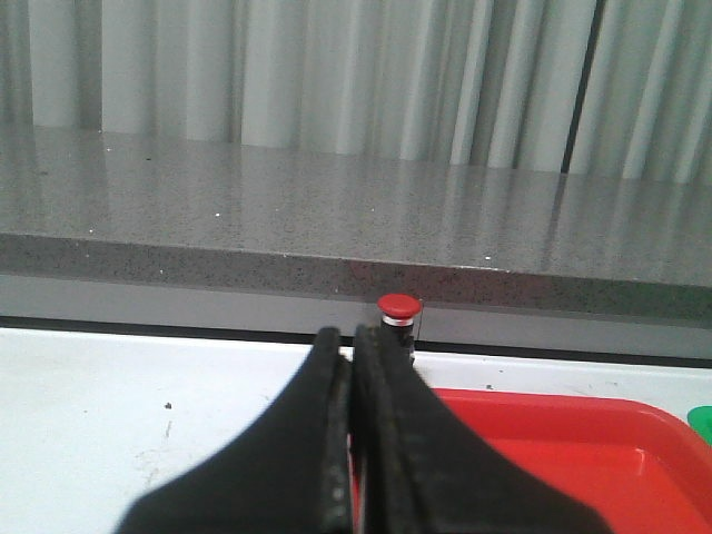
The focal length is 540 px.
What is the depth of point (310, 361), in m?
0.106
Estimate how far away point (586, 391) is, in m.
0.521
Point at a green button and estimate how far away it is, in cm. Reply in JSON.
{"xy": [695, 419], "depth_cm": 43.2}
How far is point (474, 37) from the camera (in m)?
1.072
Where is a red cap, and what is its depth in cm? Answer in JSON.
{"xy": [402, 306], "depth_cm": 48.0}
